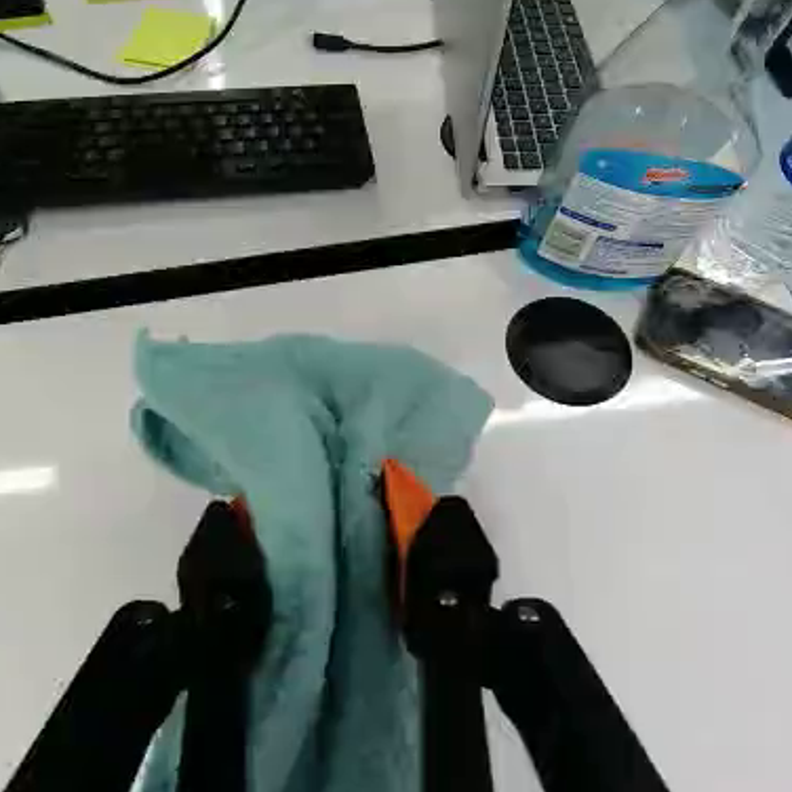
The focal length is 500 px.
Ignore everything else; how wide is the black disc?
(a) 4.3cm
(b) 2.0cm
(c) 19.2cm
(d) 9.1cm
d

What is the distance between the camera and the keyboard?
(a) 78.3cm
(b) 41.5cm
b

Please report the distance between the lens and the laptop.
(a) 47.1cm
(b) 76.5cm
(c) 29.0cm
a

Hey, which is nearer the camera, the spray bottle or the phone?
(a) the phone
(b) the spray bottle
b

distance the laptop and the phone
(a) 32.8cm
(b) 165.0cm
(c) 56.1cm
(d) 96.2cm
a

